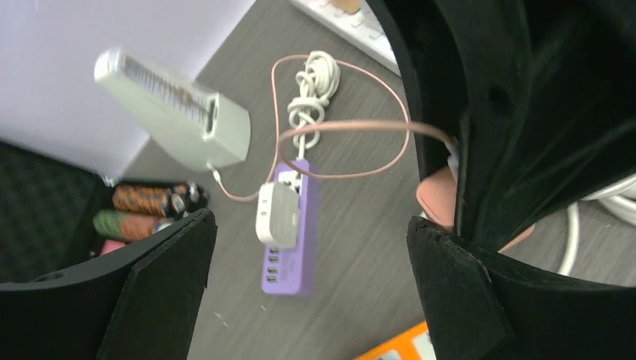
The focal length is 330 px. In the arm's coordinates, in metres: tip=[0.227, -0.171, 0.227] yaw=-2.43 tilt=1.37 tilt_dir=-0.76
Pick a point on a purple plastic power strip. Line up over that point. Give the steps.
Purple plastic power strip: pixel (289, 265)
Where the gripper would land: (402, 288)
Gap right in the picture ≈ -0.112 m
Gap up in the picture ≈ 0.026 m
Picture right, in the arm's axes = (cos(yaw), sin(yaw)) = (cos(-2.43), sin(-2.43)) = (-0.757, -0.653)
Picture up, in the arm's axes = (-sin(yaw), cos(yaw)) = (0.653, -0.757)
Move = gap right × picture right + gap up × picture up = -0.112 × (-0.757, -0.653) + 0.026 × (0.653, -0.757) = (0.102, 0.053) m
Target = tip + move = (0.227, -0.171) + (0.102, 0.053) = (0.329, -0.118) m
Length of the move = √(0.102² + 0.053²) = 0.115 m
Lined up to begin with (within 0.02 m)? 0.115 ≥ 0.02, so no
